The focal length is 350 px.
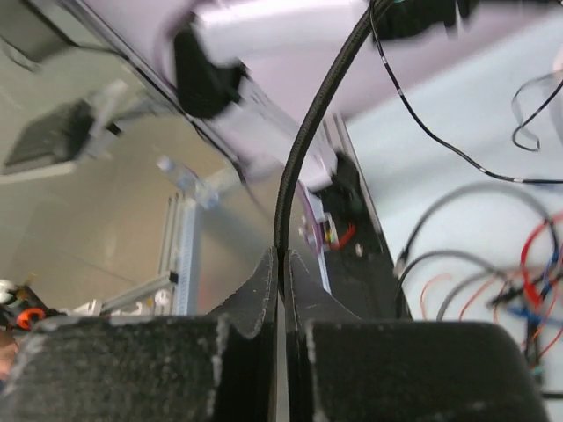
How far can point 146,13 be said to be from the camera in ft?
2.10

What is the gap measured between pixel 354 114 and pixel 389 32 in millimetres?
557

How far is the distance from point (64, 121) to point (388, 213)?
599mm

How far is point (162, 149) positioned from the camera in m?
1.05

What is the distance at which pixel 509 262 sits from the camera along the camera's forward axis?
1.597 ft

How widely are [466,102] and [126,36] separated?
682 millimetres

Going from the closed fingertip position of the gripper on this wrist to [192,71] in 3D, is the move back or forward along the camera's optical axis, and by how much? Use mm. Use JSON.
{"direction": "forward", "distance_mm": 244}

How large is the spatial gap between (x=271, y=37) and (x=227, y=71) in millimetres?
76

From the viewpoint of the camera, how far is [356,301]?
57.7cm

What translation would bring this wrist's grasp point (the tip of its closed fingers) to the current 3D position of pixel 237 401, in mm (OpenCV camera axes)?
(-5, 6, -108)

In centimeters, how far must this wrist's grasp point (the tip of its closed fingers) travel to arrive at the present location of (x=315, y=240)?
54.7

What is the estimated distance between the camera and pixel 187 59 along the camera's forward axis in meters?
0.38

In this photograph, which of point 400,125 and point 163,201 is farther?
point 163,201

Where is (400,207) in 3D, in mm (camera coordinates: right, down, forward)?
(211, -10, 630)

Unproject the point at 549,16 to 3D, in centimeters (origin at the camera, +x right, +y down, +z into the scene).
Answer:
(52.3, -39.1, 67.7)

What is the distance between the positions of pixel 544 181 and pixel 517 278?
164mm

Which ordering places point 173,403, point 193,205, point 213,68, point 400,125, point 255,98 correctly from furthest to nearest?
point 193,205 > point 400,125 > point 255,98 > point 213,68 > point 173,403

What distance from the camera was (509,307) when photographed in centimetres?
45.8

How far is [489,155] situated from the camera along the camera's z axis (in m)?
0.59

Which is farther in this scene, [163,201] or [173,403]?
[163,201]

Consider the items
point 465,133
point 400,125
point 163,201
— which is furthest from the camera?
point 163,201

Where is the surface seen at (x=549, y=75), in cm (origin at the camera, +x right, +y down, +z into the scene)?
(47.2, -24.7, 60.8)

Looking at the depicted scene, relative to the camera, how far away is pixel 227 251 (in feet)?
2.69

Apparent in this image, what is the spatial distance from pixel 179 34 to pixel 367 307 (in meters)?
0.47

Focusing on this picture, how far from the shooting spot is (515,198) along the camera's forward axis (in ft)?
1.74

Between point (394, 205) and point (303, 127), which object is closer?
point (303, 127)

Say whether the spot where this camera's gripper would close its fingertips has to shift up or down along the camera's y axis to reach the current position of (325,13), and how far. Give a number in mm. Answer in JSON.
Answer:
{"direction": "up", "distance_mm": 208}
